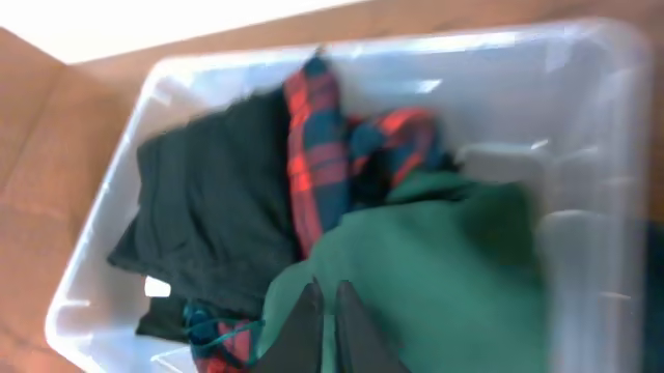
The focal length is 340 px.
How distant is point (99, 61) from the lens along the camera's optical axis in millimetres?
727

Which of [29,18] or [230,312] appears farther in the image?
[29,18]

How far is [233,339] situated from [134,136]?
8.59 inches

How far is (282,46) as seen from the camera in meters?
0.479

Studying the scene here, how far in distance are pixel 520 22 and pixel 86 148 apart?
719 mm

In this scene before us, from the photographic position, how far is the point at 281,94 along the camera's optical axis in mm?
275

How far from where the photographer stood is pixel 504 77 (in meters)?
0.217

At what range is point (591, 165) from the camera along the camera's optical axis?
17.7 cm

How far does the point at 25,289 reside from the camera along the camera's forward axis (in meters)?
0.565

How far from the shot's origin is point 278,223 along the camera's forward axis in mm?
226

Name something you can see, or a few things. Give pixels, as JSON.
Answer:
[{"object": "green garment", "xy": [446, 260]}]

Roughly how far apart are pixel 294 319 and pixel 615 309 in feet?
0.475

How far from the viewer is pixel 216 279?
0.763 ft

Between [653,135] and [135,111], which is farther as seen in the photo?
[135,111]

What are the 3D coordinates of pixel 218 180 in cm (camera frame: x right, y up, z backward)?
(-8.2, 0.3, -25.1)

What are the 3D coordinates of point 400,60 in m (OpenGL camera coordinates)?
(0.048, 0.084, -0.226)

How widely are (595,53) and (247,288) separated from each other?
9.58 inches
